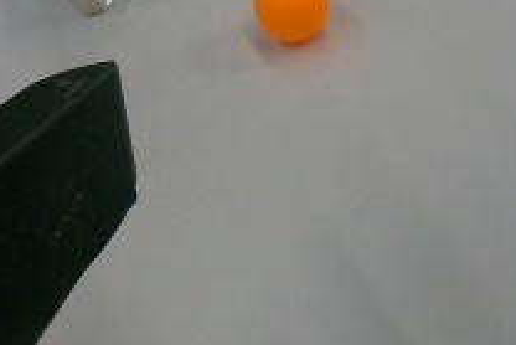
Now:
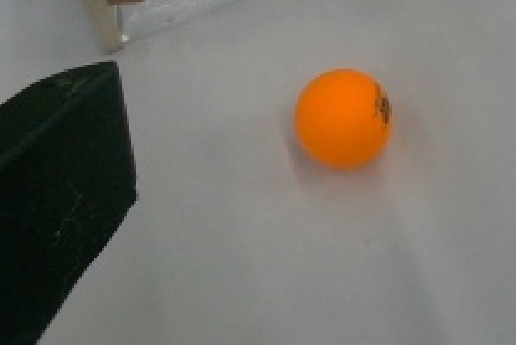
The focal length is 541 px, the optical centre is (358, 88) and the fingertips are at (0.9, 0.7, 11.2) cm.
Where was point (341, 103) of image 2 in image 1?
out of view
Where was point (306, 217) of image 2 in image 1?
[275, 80]
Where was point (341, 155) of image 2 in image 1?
[294, 21]
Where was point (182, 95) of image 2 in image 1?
[160, 30]
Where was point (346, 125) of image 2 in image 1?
out of view
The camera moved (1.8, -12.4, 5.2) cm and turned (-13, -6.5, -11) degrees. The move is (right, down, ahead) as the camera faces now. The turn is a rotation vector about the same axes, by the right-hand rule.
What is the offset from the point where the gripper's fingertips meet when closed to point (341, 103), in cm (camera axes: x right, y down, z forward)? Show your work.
Match in image 1: out of view, so can't triangulate
Depth by eye ≈ 20.8 cm
Right of the camera = (x − centre x) × depth ÷ focal length = (341 − 358) × 20.8 ÷ 541 = -0.7 cm
Down from the camera = (y − centre y) × depth ÷ focal length = (103 − 88) × 20.8 ÷ 541 = 0.6 cm
Offset = (right, down, depth) − fingertips = (-0.7, 0.6, 20.8) − (0.9, 0.7, 11.2) = (-1.6, -0.1, 9.6) cm
Would the fingertips close on that exact spot? no
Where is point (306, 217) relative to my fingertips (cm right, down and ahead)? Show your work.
Match in image 1: (275, 80)
Lens distortion: small
Corrected for the turn = (275, 80) rotated by (13, 6.5, 11) degrees = (350, -54)
Disparity in y = -54 − 217 = -271 px
Pixels from centre = -54 − 88 = -142 px
Depth = (focal length × move down − pixels from centre × move ahead) ÷ disparity = (541 × (-12.4) − (-142) × 5.2) ÷ (-271) = (-6708.4 − (-738.4)) ÷ (-271) = -5970 ÷ (-271) = 22.0 cm
Right of the camera = (x − centre x) × depth ÷ focal length = (306 − 358) × 22.0 ÷ 541 = -2.1 cm
Down from the camera = (y − centre y) × depth ÷ focal length = (217 − 88) × 22.0 ÷ 541 = 5.2 cm
Offset = (right, down, depth) − fingertips = (-2.1, 5.2, 22.0) − (0.9, 0.7, 11.2) = (-3.0, 4.5, 10.8) cm
Would the fingertips close on that exact spot? no
